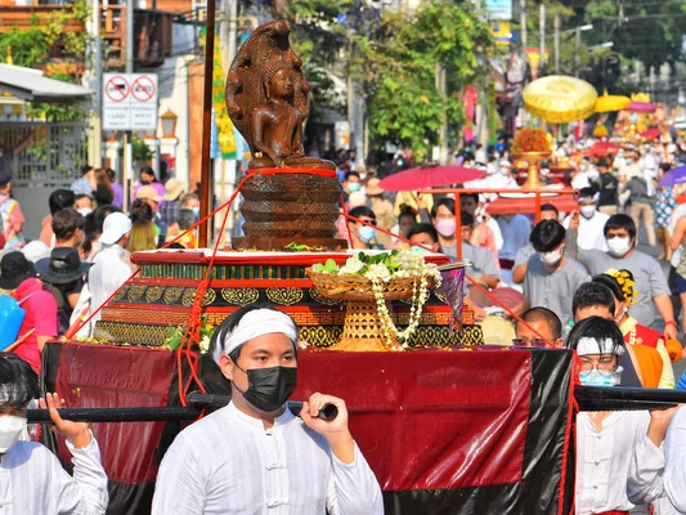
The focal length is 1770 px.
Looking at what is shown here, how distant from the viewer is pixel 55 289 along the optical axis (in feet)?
35.8

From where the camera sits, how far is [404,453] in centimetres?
619

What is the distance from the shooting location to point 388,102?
39666 mm

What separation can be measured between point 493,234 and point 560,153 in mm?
32499

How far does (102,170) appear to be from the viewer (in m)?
23.8

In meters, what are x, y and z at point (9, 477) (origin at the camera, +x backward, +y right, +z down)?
(-5.31, -1.00, 0.66)

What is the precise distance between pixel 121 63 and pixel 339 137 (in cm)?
1667

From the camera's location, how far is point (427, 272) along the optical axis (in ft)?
21.1

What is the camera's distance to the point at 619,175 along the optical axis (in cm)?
4284

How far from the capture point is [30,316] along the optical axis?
973 cm

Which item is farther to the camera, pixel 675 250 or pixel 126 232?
pixel 675 250

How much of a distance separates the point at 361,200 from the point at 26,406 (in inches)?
616

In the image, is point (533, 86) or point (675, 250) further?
point (533, 86)

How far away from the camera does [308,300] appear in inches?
258

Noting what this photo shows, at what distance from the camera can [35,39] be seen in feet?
120

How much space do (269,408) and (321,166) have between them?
87.4 inches

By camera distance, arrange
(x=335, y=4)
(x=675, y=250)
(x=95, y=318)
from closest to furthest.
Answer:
(x=95, y=318)
(x=675, y=250)
(x=335, y=4)

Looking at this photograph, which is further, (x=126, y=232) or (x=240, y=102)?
(x=126, y=232)

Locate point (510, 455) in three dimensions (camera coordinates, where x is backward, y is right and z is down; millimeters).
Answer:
(-6337, 597, 705)

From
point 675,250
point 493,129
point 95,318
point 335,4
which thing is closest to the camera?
point 95,318

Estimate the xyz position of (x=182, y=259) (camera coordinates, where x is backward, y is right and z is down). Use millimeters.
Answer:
(-6741, -612, 7)

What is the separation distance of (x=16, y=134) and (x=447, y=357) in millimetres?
25847

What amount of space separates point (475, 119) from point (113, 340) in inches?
2846
